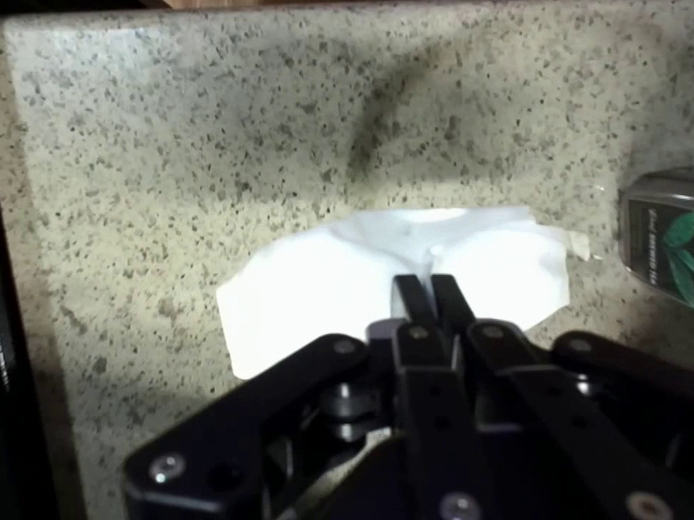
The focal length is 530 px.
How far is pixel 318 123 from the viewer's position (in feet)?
0.973

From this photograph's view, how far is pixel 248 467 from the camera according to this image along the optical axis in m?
0.087

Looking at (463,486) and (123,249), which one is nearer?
(463,486)

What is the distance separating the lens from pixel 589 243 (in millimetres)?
308

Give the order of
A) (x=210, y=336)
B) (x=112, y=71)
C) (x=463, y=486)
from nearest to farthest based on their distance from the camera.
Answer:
(x=463, y=486)
(x=112, y=71)
(x=210, y=336)

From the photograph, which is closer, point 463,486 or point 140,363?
point 463,486

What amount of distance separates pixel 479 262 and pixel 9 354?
0.913 ft

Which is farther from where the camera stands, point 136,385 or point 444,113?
point 136,385

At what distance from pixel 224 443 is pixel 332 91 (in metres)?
0.238

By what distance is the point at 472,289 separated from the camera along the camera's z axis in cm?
19.2

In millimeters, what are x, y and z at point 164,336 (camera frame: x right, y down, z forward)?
(-112, 47, 322)

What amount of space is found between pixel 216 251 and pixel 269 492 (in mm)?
228

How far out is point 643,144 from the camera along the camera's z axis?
297 millimetres

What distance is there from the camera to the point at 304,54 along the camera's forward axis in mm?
289

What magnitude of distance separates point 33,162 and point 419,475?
30.4 centimetres

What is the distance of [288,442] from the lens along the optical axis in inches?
4.12

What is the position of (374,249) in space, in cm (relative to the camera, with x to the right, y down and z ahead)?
(1.0, -0.4, 19.2)

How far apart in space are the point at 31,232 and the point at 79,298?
0.047 metres

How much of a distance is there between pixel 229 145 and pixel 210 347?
123mm

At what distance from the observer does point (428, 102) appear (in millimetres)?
294

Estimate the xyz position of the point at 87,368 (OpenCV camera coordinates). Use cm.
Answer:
(-16.2, 6.8, 32.6)

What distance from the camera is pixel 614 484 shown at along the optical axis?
0.073 metres

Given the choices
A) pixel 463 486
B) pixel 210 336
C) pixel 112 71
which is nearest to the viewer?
pixel 463 486
